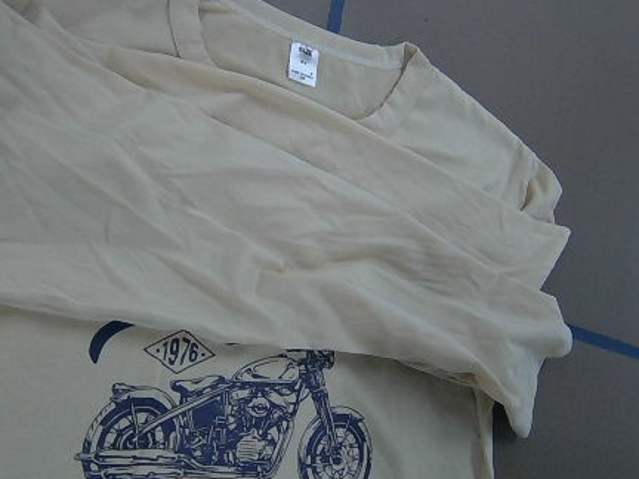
What depth would a depth sensor at the camera report for the surface at (x=346, y=439)? (in centimeters) Round it.
=> Roughly 42 cm
What depth would a depth sensor at the camera report for the surface at (x=68, y=438)? (in centimeters) Round it.
=> Roughly 33 cm
What depth would a depth sensor at the camera report for the surface at (x=195, y=324)? (in centimeters) Round it.
=> Roughly 37 cm
